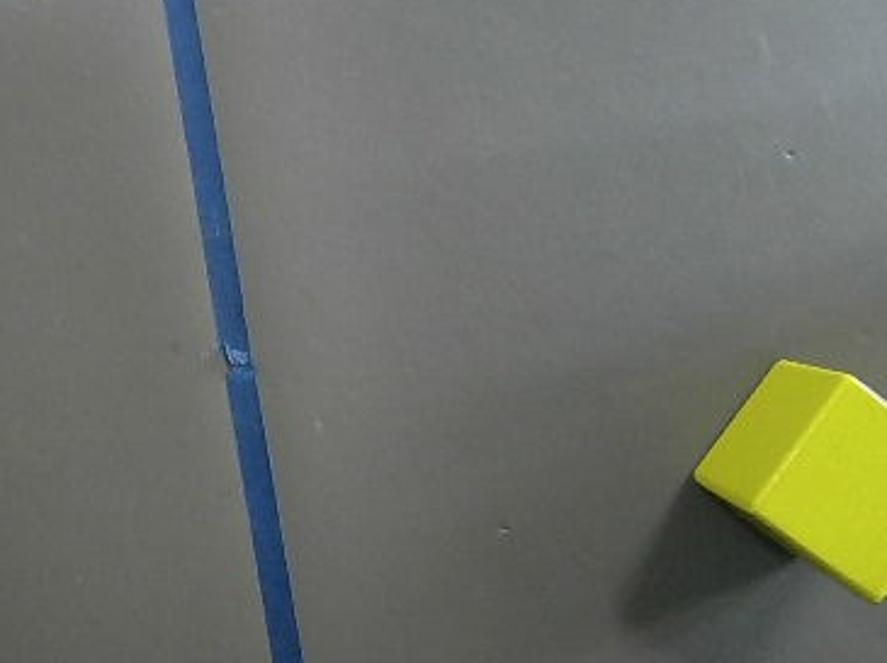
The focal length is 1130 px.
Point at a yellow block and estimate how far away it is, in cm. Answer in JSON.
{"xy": [834, 479], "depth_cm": 32.6}
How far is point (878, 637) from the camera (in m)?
0.38
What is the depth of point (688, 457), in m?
0.37
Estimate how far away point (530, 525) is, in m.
0.37
